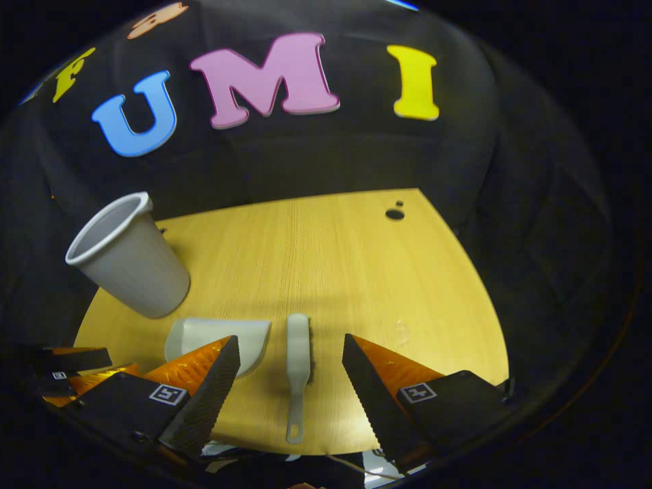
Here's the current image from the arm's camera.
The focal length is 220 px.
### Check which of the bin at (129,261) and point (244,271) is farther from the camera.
point (244,271)

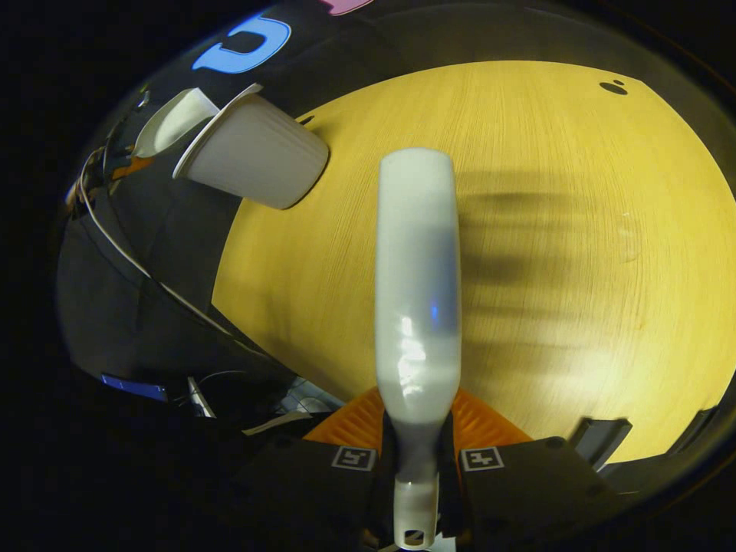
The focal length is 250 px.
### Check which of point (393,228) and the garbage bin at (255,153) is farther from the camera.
garbage bin at (255,153)

